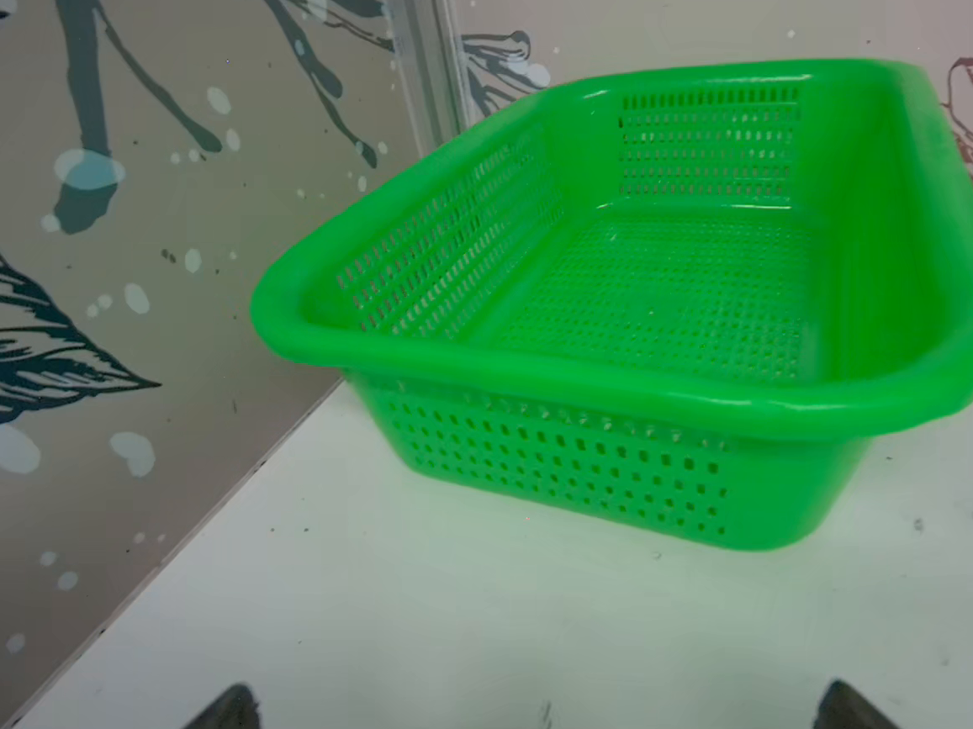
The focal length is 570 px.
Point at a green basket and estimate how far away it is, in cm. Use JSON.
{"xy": [603, 386], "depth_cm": 15.0}
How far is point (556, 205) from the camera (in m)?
0.46
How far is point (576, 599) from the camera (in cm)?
21.2
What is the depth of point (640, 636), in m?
0.20
